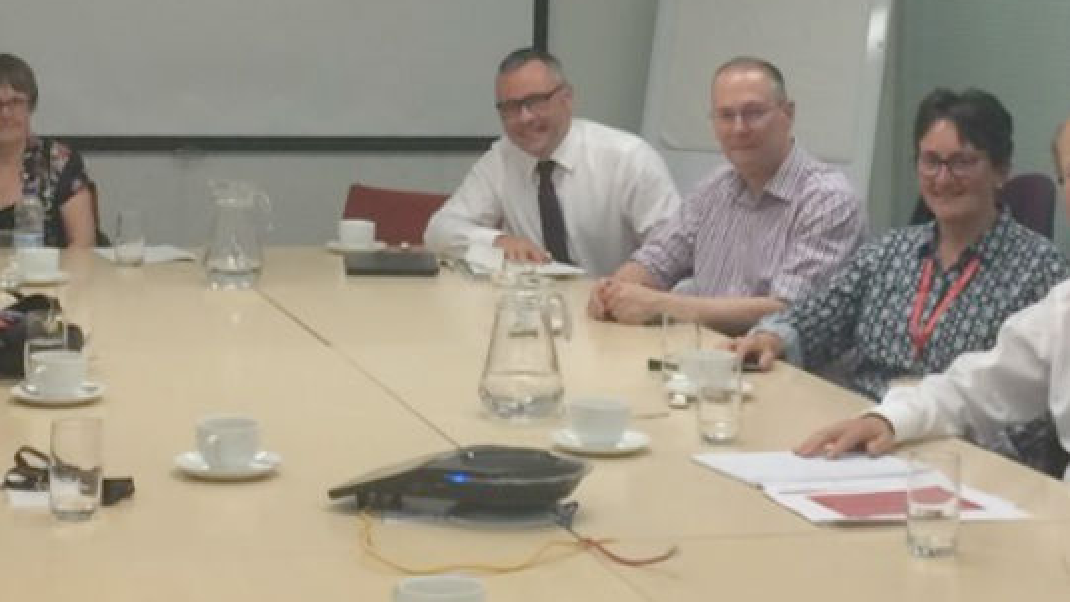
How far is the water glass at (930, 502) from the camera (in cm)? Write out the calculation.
Opposite edges: (934, 447), (933, 558)
True span ≈ 12.7 cm
Apparent span = √((934 - 933)² + (558 - 447)²) = 111 px
Focal length ≈ 2190 px
Distance from the camera = focal length · true span / apparent span = 2190 · 12.7 / 111 = 250.6 cm
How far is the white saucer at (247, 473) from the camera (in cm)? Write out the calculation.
Opposite edges: (174, 467), (282, 466)
True span ≈ 14.5 cm
Apparent span = √((282 - 174)² + (467 - 466)²) = 108 px
Distance from the camera = focal length · true span / apparent span = 2190 · 14.5 / 108 = 294.0 cm
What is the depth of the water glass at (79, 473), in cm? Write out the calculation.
Opposite edges: (75, 413), (75, 519)
True span ≈ 13.0 cm
Apparent span = 519 - 413 = 106 px
Distance from the camera = focal length · true span / apparent span = 2190 · 13.0 / 106 = 268.6 cm
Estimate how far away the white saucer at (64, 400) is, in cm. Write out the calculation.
Opposite edges: (10, 395), (103, 395)
True span ≈ 14.8 cm
Apparent span = 103 - 10 = 93 px
Distance from the camera = focal length · true span / apparent span = 2190 · 14.8 / 93 = 348.5 cm
